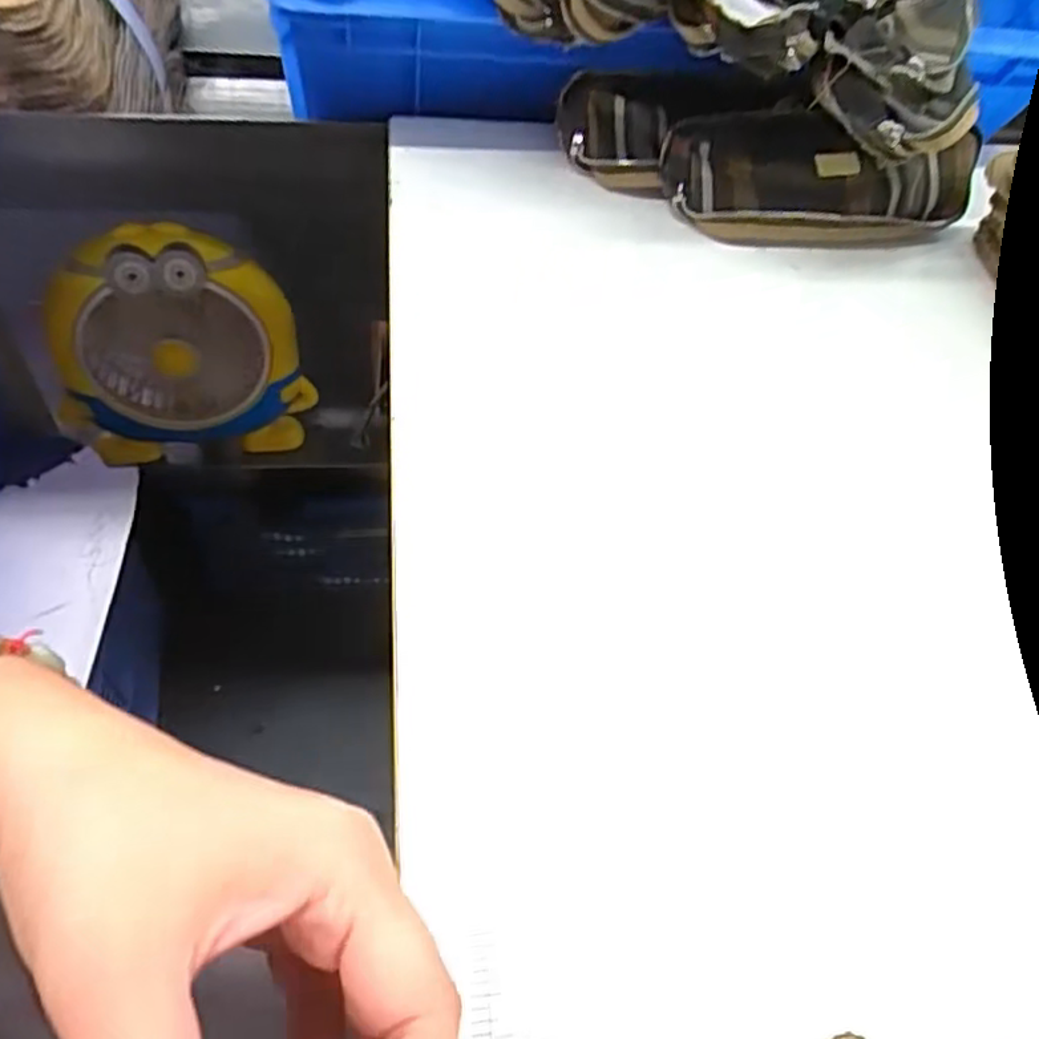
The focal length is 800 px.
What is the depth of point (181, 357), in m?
0.817
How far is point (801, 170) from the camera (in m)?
0.453
